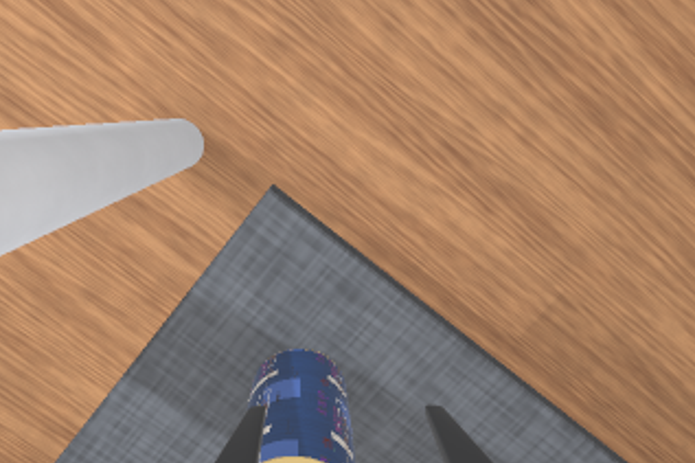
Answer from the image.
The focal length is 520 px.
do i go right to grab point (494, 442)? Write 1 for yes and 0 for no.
1
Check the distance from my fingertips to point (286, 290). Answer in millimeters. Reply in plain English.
Measured from the fingertips, point (286, 290) is 193 millimeters away.
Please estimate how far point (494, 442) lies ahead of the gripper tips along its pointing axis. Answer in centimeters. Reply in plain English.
The forward distance from the fingertips along the approach axis to point (494, 442) is 19 centimeters.
